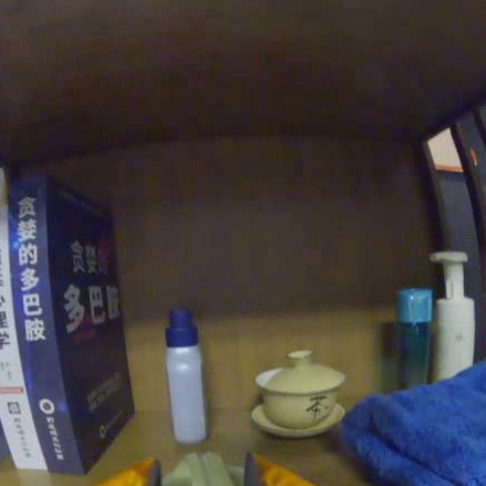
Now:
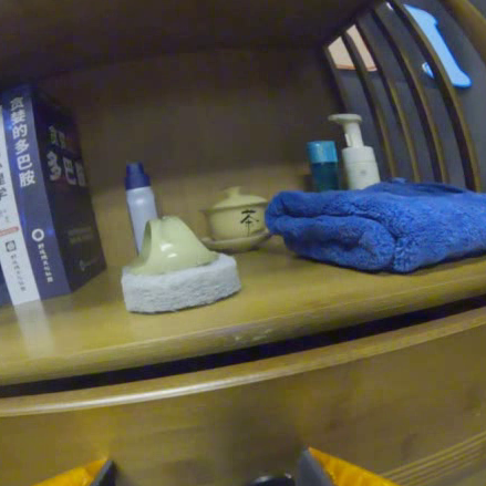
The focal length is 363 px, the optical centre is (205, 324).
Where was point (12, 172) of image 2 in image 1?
[17, 314]
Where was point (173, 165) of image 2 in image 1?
[228, 298]
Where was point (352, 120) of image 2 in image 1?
[456, 260]
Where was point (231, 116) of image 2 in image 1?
[309, 239]
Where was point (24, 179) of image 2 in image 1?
[31, 331]
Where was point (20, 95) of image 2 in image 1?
[32, 195]
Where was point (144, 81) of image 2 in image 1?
[206, 178]
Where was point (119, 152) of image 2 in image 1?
[163, 271]
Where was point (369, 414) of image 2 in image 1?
out of view
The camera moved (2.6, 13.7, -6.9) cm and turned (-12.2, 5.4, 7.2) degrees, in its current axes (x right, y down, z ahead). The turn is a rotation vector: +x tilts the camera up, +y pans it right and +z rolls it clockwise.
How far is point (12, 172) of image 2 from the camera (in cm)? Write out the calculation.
Match in image 1: (17, 314)
Lens distortion: too large to triangulate
Depth ≈ 30.1 cm
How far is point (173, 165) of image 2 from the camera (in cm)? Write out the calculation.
Match in image 1: (228, 298)
Lens distortion: too large to triangulate
Depth ≈ 46.3 cm
